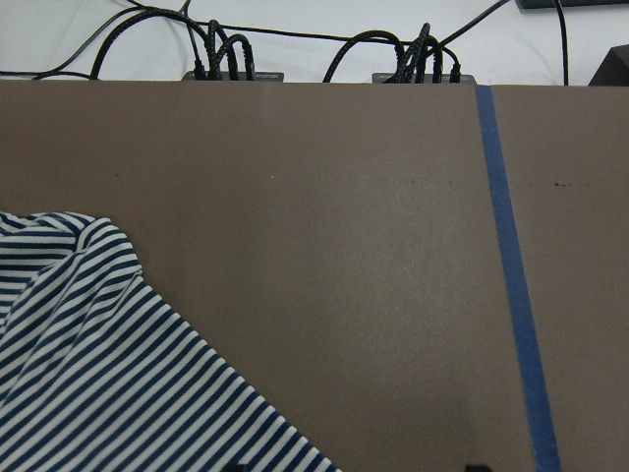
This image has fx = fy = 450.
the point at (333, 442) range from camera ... 189mm
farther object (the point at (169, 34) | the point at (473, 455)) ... the point at (169, 34)
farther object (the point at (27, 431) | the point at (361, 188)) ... the point at (361, 188)
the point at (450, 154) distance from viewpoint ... 265mm
